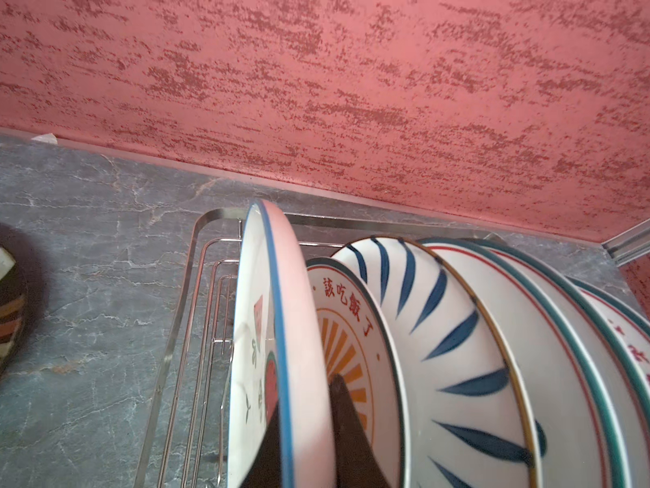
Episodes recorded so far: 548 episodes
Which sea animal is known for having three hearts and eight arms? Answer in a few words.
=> The octopus
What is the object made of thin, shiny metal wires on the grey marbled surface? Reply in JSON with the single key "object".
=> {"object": "dish rack"}
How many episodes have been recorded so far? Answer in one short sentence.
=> So far, 548 episodes have been recorded.
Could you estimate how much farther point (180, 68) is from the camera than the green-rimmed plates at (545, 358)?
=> around 6.4 in
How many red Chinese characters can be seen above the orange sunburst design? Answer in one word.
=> Four
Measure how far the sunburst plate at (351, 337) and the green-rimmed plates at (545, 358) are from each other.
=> around 3.8 in
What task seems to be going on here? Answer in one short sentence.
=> A plate is being put into or taken out of a dish rack.
